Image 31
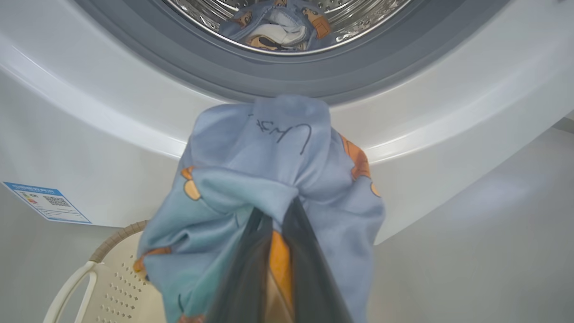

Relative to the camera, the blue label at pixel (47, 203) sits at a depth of 300 millimeters.
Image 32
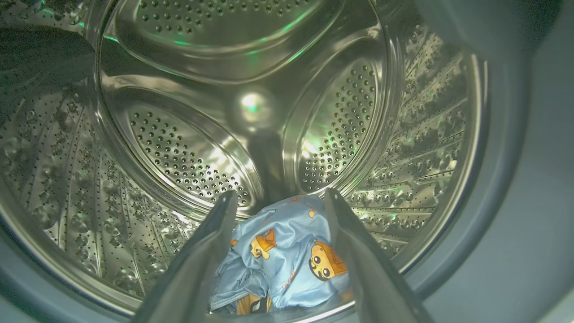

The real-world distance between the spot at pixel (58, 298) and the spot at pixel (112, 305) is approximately 37 millimeters.
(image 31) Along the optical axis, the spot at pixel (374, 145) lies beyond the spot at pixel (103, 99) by 63 millimeters.
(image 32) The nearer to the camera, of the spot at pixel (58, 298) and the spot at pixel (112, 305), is the spot at pixel (58, 298).
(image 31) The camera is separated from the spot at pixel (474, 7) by 156 millimeters.
